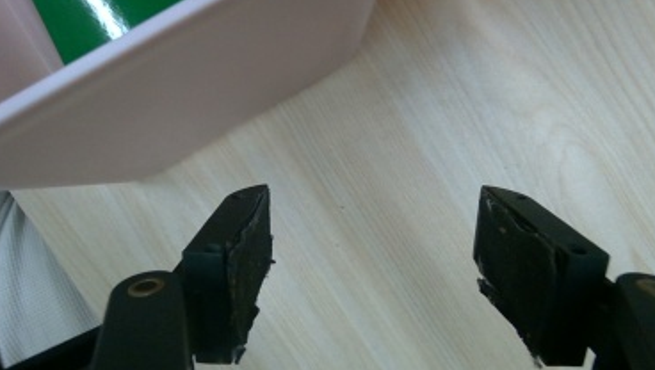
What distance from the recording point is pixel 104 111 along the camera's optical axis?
0.305 feet

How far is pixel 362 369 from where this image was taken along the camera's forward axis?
20.6 centimetres

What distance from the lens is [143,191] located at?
20.1cm

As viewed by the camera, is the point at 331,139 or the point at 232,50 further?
the point at 331,139

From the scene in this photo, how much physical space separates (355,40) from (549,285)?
0.427 ft

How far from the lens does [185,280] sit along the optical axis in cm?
7.1

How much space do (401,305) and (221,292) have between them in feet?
0.500

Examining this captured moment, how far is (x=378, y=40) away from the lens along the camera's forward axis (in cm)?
20.1

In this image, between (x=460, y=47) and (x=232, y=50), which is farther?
(x=460, y=47)

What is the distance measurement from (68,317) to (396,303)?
0.771 ft

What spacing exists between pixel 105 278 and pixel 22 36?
0.424ft

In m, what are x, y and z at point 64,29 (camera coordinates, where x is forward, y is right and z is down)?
(0.197, -0.132, -0.078)

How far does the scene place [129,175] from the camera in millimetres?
169

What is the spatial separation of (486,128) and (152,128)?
16.1cm

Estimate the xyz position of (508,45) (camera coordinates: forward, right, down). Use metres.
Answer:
(0.201, 0.096, -0.074)

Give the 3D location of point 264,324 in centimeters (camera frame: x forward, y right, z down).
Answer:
(20.4, -3.3, 7.4)

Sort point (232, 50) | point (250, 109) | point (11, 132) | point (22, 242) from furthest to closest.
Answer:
point (22, 242)
point (250, 109)
point (232, 50)
point (11, 132)

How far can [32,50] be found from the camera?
0.653 ft

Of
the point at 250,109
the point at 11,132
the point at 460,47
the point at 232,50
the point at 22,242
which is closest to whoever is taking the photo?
the point at 11,132

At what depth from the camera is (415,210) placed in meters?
0.203

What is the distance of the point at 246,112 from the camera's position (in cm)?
18.3

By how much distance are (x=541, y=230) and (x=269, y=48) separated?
0.089 metres

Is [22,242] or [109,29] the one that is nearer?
[109,29]
